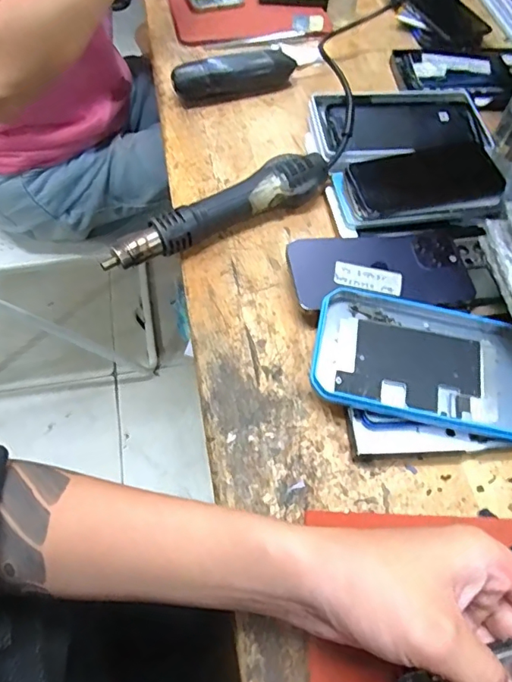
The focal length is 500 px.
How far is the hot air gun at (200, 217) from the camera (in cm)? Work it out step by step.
Edges: (103, 269), (321, 157)
True size ≈ 22.9 cm
Apparent size = √((321 - 103)² + (269 - 157)²) = 245 px
Depth = focal length · true size / apparent size = 500 · 22.9 / 245 = 46.7 cm
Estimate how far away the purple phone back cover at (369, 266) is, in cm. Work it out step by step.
Edges: (291, 275), (467, 269)
True size ≈ 15.5 cm
Apparent size = √((467 - 291)² + (275 - 269)²) = 176 px
Depth = focal length · true size / apparent size = 500 · 15.5 / 176 = 44.0 cm
